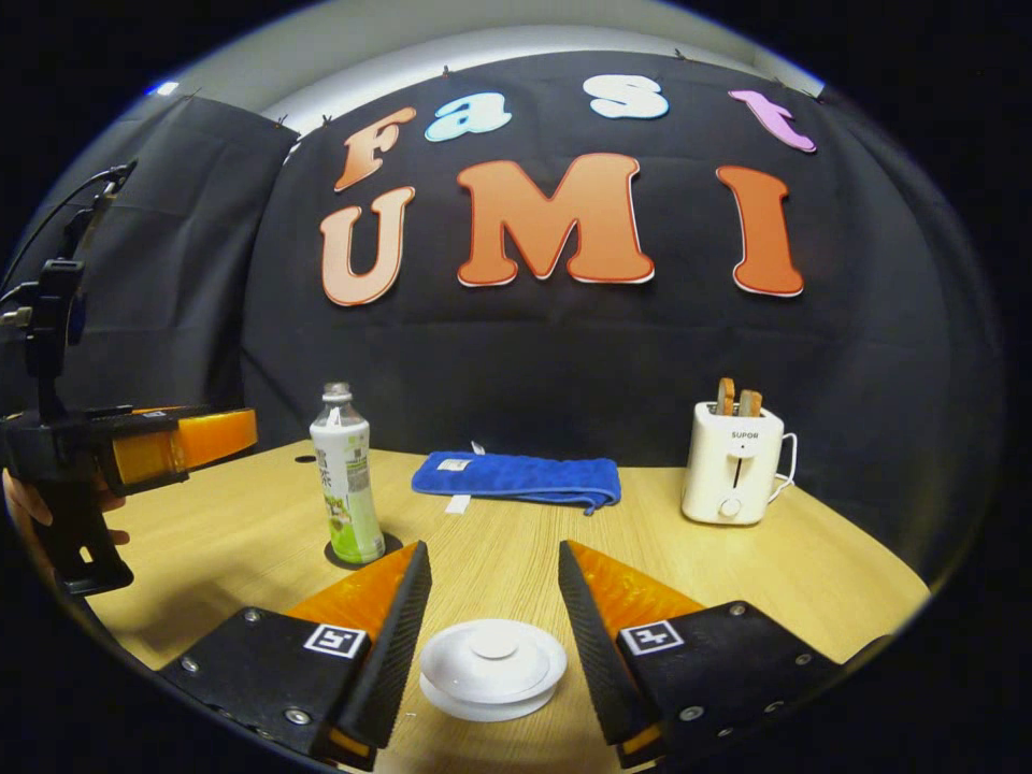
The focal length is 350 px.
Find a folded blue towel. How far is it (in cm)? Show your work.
Location: (516, 478)
Endpoints: (413, 476), (620, 487)
Size in the image = sqrt((620 - 413)^2 + (487 - 476)^2) = 207 px
Physical size: about 33.4 cm
Distance = focal length * physical size / size in the image = 350 * 33.4 / 207 = 56.5 cm
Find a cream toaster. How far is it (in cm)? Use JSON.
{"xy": [733, 462], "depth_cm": 35.0}
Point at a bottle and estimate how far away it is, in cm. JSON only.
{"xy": [347, 484], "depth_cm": 30.1}
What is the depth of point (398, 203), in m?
0.60
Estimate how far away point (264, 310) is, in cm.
82.4
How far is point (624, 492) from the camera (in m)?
0.51
